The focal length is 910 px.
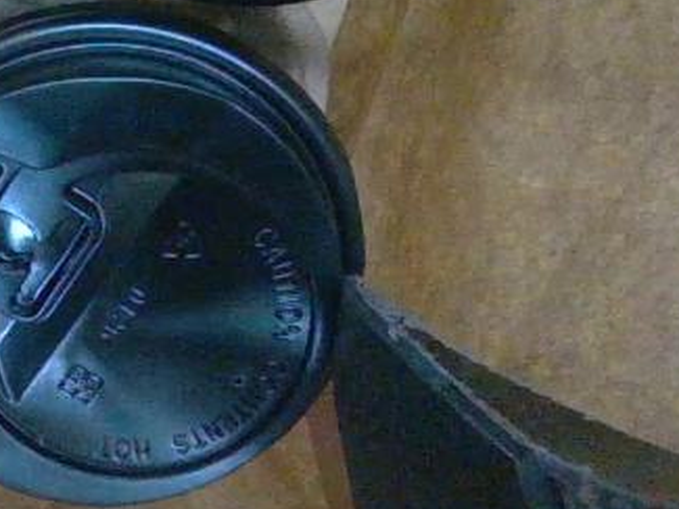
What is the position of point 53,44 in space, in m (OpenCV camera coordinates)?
(-0.041, -0.030, 0.123)

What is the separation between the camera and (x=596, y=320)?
15.2 centimetres

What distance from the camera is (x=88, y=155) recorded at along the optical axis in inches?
5.02

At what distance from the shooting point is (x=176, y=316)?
0.14m

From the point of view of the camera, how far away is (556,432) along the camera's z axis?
95 mm

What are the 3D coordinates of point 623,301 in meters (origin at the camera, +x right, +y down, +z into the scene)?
(0.040, 0.007, 0.147)

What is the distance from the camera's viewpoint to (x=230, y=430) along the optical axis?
0.477 feet

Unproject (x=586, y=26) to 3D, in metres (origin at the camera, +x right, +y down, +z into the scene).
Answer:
(0.037, -0.036, 0.152)

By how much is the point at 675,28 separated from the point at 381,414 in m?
0.07

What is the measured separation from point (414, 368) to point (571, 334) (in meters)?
0.05

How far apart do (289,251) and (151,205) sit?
22mm

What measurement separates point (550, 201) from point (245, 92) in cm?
5.7

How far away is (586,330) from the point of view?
154 mm

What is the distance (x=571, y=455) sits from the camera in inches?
3.42

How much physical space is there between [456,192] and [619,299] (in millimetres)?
43

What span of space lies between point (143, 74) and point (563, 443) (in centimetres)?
7.3

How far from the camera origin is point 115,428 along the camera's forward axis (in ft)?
0.46

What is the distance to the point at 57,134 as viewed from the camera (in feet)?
0.41
